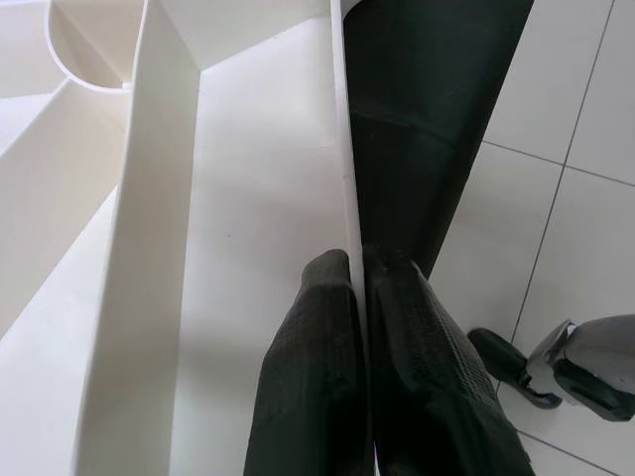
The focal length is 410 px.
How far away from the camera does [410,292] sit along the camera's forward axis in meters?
0.07

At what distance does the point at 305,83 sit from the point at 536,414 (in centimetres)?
75.2

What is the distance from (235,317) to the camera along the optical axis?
0.504ft

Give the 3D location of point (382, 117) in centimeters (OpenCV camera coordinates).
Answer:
(2.7, -5.1, 17.7)

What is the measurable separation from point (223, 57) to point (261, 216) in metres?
0.10

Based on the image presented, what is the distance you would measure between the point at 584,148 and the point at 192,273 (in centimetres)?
93.7

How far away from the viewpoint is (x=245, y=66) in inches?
8.24

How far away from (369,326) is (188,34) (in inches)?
7.49

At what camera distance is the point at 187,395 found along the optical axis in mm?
146

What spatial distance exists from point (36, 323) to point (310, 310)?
182mm

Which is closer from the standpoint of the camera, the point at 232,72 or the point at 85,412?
the point at 85,412

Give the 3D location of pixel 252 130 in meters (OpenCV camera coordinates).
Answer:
(-0.033, -0.049, 0.191)

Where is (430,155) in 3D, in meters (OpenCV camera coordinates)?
(0.045, -0.033, 0.168)

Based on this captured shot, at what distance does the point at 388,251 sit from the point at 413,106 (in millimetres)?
117

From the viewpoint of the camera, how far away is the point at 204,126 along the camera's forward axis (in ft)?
0.66

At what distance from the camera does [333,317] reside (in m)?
0.07

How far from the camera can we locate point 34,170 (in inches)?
6.99

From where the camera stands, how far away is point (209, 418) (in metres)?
0.14

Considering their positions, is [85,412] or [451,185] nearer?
[85,412]

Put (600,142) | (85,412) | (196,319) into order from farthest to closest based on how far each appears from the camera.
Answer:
(600,142)
(196,319)
(85,412)

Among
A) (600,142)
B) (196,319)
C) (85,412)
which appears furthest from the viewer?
(600,142)

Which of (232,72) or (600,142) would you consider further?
(600,142)

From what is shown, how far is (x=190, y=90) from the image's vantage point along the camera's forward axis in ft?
0.67
